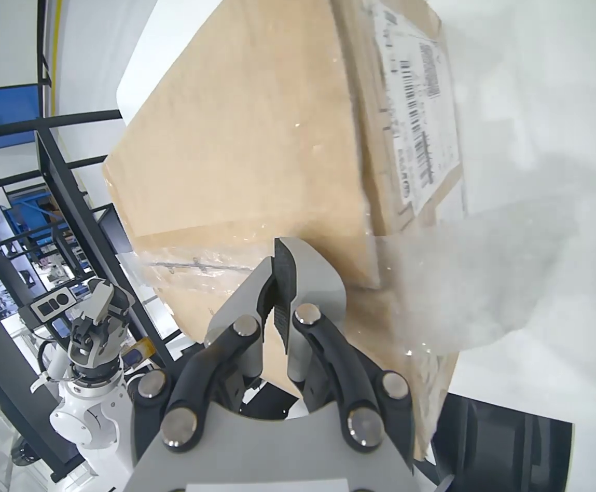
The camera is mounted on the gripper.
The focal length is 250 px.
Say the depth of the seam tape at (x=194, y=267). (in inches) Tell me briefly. Roughly 8.0 inches.
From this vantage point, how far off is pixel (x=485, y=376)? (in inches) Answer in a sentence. I'd say 10.7 inches.
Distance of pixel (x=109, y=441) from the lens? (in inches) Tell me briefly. Estimated at 13.2 inches.
